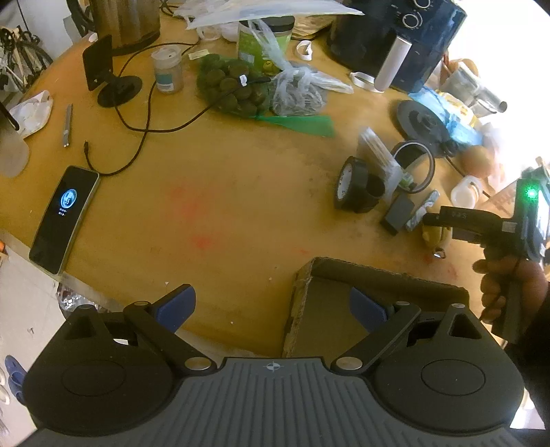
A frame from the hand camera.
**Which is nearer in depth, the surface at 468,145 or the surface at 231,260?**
surface at 231,260

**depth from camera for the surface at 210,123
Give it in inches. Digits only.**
14.3

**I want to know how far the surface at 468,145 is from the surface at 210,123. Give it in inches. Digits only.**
21.7

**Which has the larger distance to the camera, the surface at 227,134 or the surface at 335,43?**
surface at 335,43

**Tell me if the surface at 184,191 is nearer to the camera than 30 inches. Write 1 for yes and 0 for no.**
1

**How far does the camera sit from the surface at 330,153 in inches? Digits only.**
15.0

